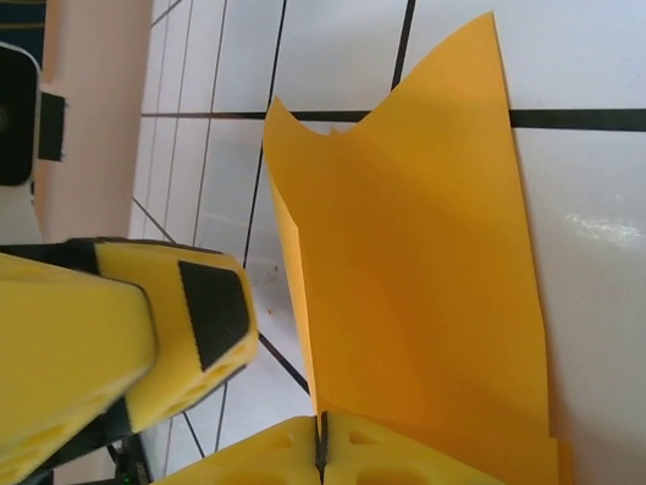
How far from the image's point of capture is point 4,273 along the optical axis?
0.087 metres

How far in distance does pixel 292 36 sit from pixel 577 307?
6.86 inches

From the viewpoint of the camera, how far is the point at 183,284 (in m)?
0.122

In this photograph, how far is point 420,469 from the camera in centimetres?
6.9

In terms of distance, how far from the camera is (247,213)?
249 millimetres

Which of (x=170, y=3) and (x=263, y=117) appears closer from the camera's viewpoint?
(x=263, y=117)

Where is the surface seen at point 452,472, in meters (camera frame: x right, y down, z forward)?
(0.018, 0.032, 0.067)

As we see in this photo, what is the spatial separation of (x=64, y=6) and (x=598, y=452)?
67.0 centimetres

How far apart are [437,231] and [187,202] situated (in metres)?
0.271

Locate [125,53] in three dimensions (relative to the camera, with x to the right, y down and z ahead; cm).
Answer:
(-24.3, -23.2, 59.4)

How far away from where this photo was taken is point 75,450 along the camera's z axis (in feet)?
0.443

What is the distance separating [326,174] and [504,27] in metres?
0.063

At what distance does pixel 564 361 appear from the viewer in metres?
0.094

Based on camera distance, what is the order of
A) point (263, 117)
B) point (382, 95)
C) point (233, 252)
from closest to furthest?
point (382, 95) → point (263, 117) → point (233, 252)

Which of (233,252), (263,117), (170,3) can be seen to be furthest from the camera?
(170,3)

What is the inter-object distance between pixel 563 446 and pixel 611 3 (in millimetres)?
85

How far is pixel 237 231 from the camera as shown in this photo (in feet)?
0.851

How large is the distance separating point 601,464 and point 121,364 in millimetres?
88

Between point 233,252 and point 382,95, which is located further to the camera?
point 233,252

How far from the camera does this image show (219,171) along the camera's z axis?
29.5 cm

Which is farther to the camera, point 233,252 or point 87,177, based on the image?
point 87,177

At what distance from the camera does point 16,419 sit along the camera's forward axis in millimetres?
77

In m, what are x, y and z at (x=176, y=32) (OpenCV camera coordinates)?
(-0.132, -0.188, 0.436)
